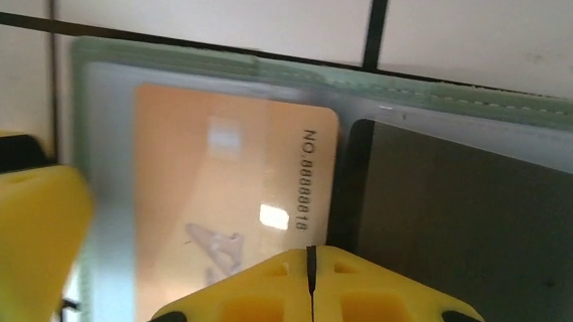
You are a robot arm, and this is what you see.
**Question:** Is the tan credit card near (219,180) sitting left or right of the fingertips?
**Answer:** Left.

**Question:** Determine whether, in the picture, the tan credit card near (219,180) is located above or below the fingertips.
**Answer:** Above.

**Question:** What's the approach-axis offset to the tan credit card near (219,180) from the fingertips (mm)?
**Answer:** 18 mm.

